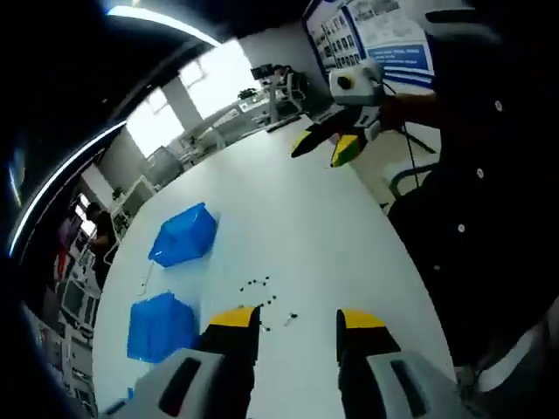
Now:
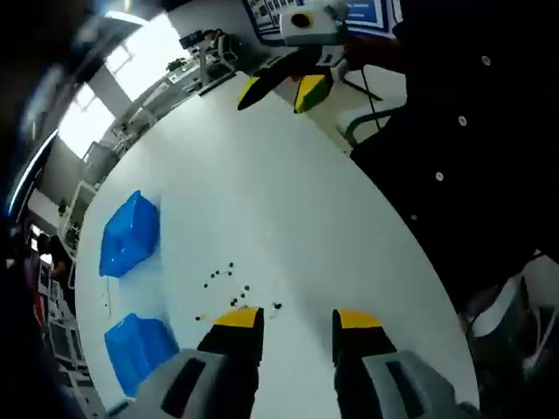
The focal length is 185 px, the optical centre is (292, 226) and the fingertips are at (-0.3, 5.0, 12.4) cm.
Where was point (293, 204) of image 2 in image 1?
[327, 238]
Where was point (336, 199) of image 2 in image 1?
[361, 238]
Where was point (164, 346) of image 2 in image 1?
[187, 329]
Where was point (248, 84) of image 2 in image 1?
[301, 136]
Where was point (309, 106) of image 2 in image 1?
[343, 161]
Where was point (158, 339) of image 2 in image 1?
[184, 322]
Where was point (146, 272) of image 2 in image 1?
[192, 269]
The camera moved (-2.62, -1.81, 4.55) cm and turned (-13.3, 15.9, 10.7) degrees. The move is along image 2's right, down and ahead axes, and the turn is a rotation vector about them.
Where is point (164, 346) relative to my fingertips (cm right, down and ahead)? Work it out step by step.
In image 1: (187, 329)
Lens distortion: too large to triangulate
Depth by eye ≈ 16.4 cm
Right of the camera ≈ -17.4 cm
Down from the camera ≈ 16.1 cm
Offset = (right, down, depth) - fingertips = (-17.4, 16.1, 16.4) - (-0.3, 5.0, 12.4) = (-17.1, 11.1, 4.0) cm
Between the fingers? no
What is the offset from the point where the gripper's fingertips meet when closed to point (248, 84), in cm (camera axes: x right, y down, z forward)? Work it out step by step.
In image 1: (301, 136)
Lens distortion: too large to triangulate
Depth by eye ≈ 16.0 cm
Right of the camera ≈ -5.1 cm
Down from the camera ≈ -16.4 cm
Offset = (right, down, depth) - fingertips = (-5.1, -16.4, 16.0) - (-0.3, 5.0, 12.4) = (-4.8, -21.4, 3.6) cm
Between the fingers? no
